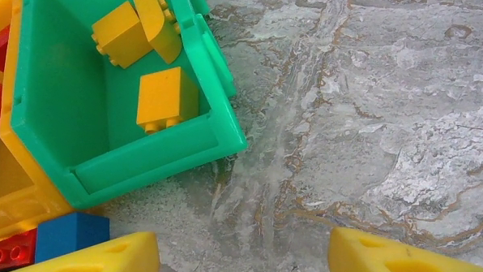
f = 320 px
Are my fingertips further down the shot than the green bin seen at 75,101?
Yes.
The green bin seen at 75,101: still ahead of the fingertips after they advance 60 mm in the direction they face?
Yes.
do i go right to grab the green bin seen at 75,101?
No.
